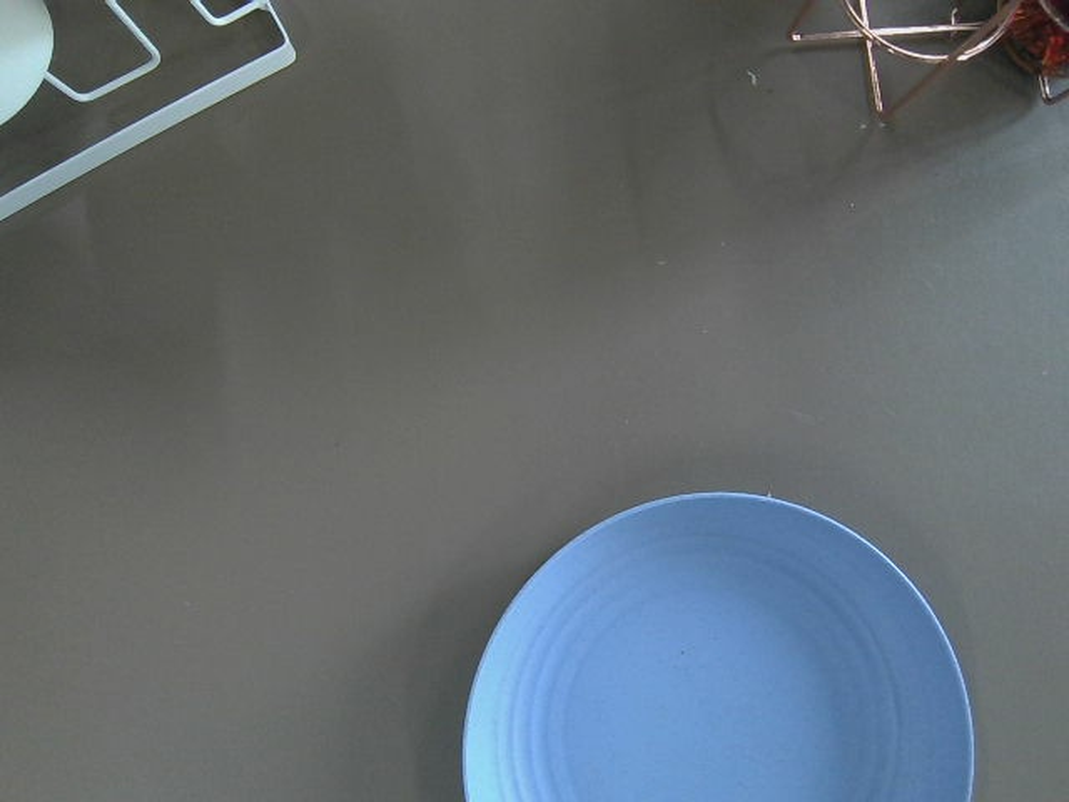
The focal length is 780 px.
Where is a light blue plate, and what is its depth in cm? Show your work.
Position in the image: (720, 660)
Endpoints: (486, 647), (952, 647)
Span in pixels = 952 − 486 = 466 px
Actual span ≈ 20.8 cm
Distance = focal length × actual span ÷ span in pixels = 780 × 20.8 ÷ 466 = 34.8 cm
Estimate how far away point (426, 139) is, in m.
0.38
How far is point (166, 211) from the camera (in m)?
0.37
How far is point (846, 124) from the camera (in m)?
0.39
